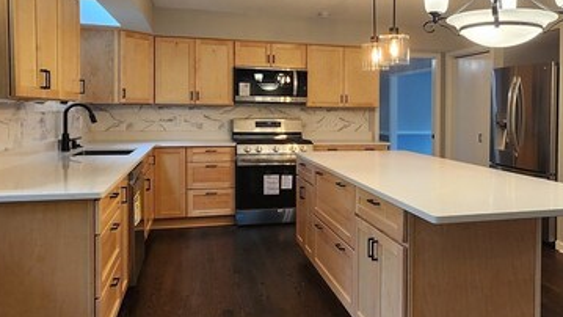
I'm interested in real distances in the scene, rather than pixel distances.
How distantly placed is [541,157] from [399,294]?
273 cm

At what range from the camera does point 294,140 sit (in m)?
4.77

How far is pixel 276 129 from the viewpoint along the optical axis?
5.01 metres

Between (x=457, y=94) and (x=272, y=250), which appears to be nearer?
(x=272, y=250)

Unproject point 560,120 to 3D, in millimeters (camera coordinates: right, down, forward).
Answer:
(2442, -339, 3575)

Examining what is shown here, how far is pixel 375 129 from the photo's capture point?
539 centimetres

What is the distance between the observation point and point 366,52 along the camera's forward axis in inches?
112

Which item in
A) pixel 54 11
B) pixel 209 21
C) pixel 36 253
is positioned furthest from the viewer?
pixel 209 21

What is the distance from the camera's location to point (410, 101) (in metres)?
8.96

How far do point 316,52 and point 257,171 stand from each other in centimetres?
157

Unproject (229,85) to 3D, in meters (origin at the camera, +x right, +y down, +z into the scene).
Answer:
(-0.57, -0.83, 4.75)

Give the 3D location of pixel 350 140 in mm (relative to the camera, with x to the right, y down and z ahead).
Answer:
(872, -239, 5284)

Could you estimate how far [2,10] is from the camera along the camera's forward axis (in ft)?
6.21

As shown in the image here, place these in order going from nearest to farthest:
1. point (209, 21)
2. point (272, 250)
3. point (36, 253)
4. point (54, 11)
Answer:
point (36, 253), point (54, 11), point (272, 250), point (209, 21)

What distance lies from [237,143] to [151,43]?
1.41 m

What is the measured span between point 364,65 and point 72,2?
1.99 m

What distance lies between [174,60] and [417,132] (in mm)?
5905

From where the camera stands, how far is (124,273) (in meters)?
2.68

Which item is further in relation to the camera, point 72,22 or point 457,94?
point 457,94

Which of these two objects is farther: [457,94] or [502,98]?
[457,94]

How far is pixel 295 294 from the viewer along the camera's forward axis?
2.90 metres

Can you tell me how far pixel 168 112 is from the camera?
4.90 metres

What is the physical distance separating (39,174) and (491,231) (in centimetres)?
224
